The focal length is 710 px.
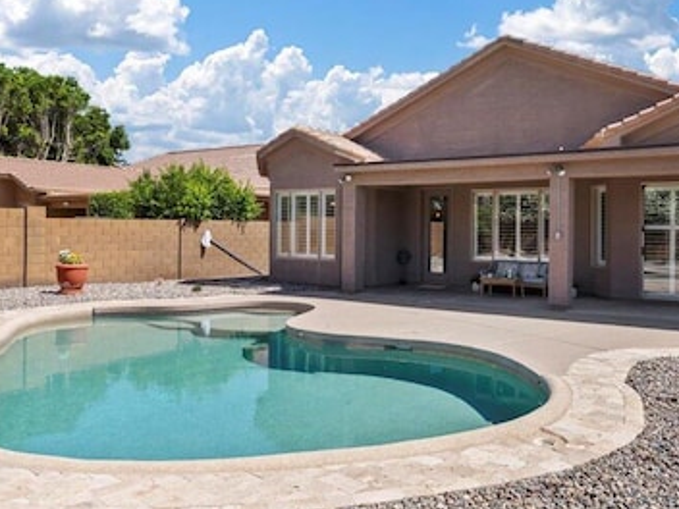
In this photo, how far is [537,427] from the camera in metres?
6.49

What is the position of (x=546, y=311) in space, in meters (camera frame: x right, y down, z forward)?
(4.43, 1.22, 14.63)

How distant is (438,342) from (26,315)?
8778mm

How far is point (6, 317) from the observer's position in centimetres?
1512

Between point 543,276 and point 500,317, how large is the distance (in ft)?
12.6

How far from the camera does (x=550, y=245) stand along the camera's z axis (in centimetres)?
1502

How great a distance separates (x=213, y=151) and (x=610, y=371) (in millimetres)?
36067

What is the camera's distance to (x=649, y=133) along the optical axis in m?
14.3

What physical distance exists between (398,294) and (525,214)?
3.96m

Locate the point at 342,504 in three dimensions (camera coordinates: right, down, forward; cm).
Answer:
(4, 172, 497)

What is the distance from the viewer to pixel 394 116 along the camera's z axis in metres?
20.5

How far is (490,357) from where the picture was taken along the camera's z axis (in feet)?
34.0

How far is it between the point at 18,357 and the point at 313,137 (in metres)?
9.86

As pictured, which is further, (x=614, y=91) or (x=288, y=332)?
(x=614, y=91)

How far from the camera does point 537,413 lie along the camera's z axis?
691cm

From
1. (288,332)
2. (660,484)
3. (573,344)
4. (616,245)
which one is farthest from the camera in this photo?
(616,245)

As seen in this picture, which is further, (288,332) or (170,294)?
(170,294)

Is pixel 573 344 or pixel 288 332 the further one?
pixel 288 332

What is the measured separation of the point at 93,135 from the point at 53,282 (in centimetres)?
3084

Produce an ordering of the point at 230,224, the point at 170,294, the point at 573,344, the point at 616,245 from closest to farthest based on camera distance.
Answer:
the point at 573,344
the point at 616,245
the point at 170,294
the point at 230,224

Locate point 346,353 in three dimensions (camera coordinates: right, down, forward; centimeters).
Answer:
(15, 167, 1206)

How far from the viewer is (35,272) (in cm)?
2075

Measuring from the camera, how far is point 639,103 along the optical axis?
624 inches
